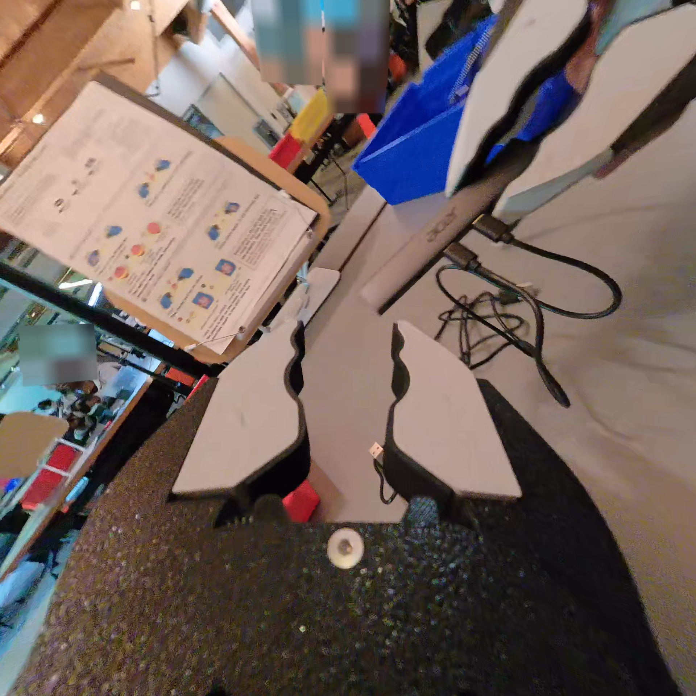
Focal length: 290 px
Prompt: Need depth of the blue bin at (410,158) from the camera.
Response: About 17.0 inches

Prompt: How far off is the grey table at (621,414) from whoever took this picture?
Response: About 6.9 inches

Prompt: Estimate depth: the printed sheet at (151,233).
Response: About 18.1 inches

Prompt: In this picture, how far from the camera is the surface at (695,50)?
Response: About 4.1 inches

